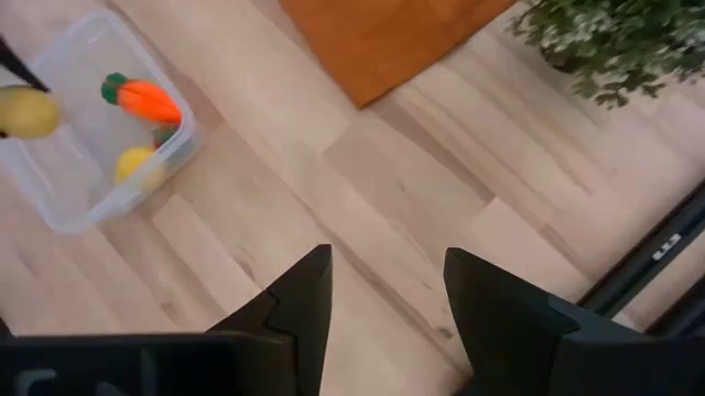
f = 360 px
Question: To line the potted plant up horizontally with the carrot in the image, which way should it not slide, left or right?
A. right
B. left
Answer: A

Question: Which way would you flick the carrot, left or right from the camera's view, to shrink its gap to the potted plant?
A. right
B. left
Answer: A

